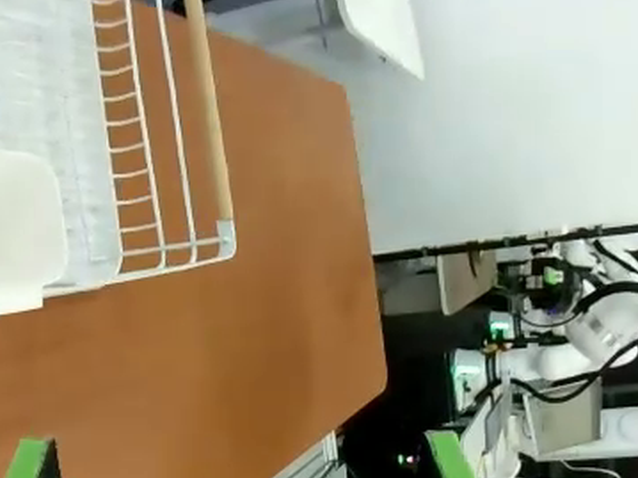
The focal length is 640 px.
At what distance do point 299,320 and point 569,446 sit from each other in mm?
2763

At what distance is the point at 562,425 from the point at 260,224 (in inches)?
110.94

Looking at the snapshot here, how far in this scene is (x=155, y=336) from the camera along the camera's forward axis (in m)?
0.620

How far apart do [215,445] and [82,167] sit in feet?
1.118

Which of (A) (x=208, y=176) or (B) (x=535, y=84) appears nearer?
(A) (x=208, y=176)

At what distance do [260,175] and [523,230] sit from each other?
1050 mm

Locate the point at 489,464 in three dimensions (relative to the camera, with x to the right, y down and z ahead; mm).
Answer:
(661, 834, 2276)

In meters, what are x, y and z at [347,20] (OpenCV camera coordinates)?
(0.065, -0.443, 1.261)

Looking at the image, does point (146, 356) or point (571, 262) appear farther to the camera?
point (571, 262)

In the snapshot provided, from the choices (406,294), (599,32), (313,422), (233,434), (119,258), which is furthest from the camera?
(406,294)

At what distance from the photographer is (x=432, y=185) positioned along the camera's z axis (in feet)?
5.847

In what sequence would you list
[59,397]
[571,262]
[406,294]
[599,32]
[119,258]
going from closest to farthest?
[59,397] → [119,258] → [571,262] → [599,32] → [406,294]

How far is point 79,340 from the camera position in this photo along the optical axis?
52.7 cm

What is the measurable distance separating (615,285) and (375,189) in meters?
0.938

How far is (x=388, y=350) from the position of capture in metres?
2.185

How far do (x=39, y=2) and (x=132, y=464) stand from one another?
44.4 cm

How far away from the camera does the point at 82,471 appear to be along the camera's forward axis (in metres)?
0.502

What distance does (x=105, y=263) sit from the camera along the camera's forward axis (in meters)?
0.569

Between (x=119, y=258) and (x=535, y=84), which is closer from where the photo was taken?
(x=119, y=258)

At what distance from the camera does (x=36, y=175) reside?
340 mm

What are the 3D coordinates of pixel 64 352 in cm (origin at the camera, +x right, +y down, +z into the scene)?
(-21.4, 9.6, 50.9)

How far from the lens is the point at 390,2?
155.9cm

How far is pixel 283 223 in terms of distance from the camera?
0.910 m
